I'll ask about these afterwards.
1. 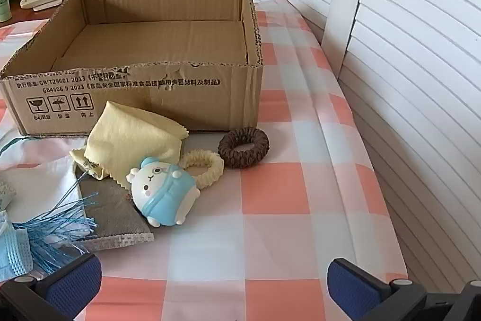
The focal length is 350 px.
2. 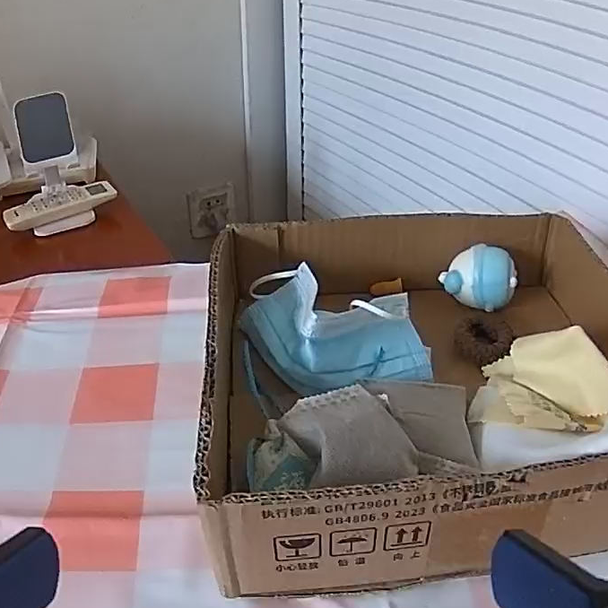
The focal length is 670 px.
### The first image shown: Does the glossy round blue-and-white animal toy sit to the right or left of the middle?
left

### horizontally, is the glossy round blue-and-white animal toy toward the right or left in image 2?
right

